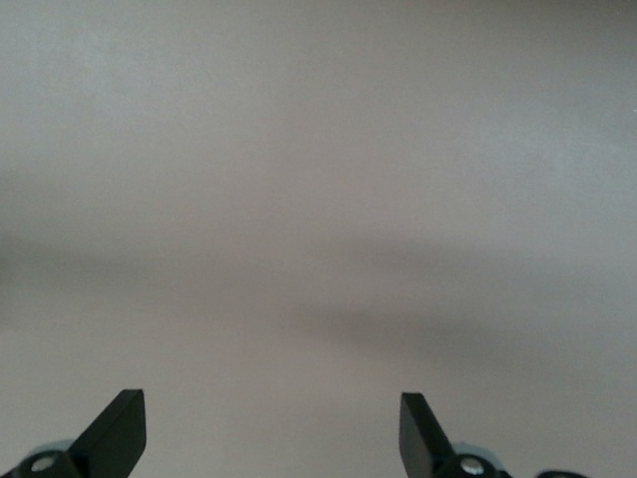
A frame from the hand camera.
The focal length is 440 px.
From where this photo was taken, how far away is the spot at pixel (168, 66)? It's about 16.6 inches away.
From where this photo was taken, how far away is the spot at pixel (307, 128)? It's about 17.4 inches away.
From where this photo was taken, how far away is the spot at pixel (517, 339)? It's about 19.7 inches away.
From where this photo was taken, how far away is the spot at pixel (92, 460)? It's about 4.4 inches away.
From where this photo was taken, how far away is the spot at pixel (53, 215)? It's about 17.5 inches away.
